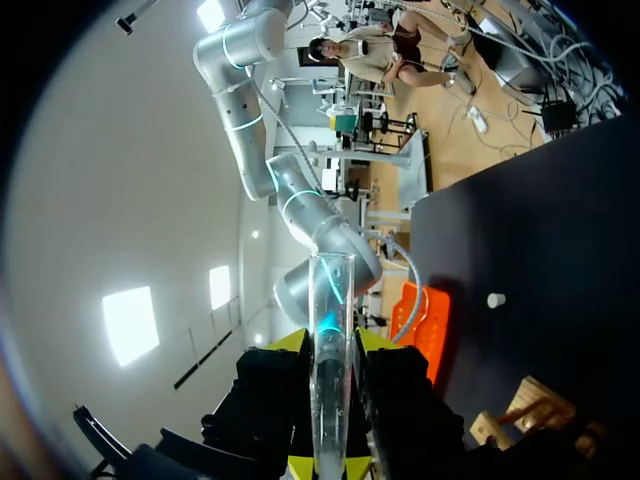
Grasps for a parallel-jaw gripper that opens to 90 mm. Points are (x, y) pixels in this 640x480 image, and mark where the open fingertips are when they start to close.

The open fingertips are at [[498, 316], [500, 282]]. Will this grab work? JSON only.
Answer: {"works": true}

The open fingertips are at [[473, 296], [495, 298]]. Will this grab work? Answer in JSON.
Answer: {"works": false, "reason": "finger_hits_object"}

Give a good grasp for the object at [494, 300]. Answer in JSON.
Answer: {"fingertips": [[499, 286], [500, 313]]}

